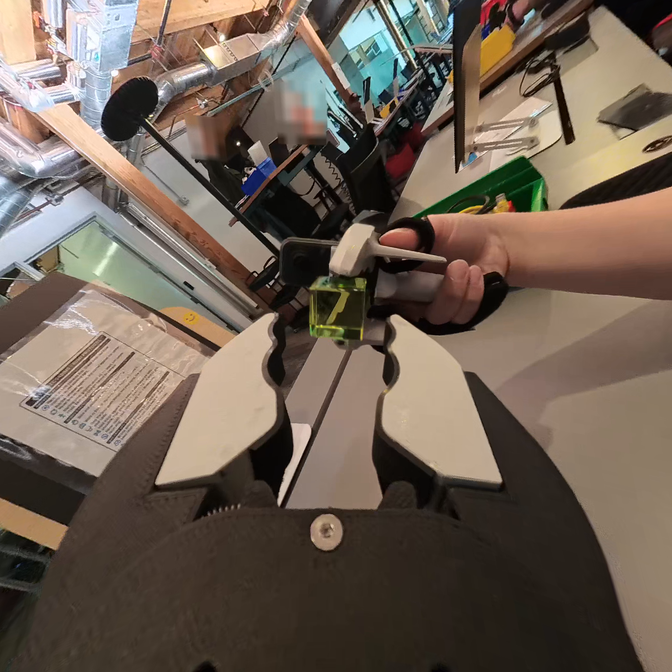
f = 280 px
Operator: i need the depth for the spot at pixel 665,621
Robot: 17.4 cm.
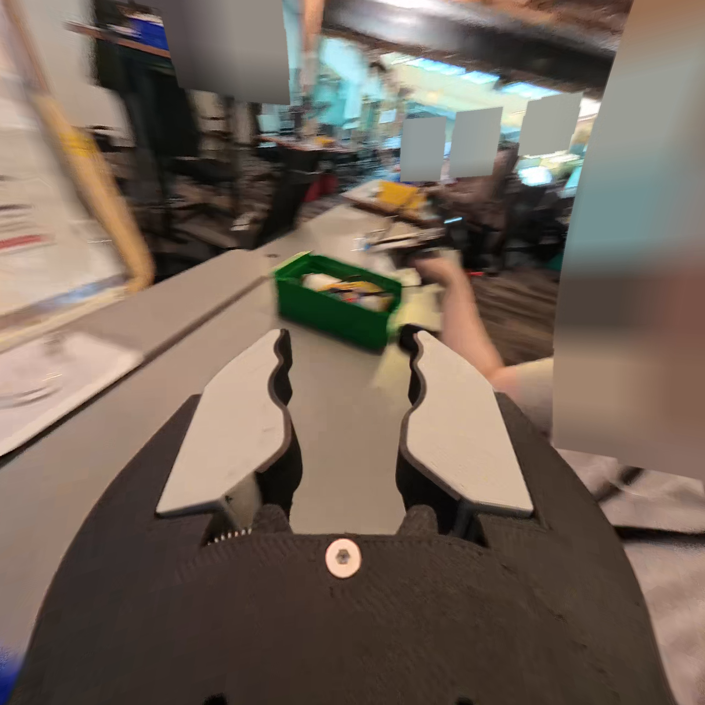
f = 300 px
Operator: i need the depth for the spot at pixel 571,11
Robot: 413.6 cm.
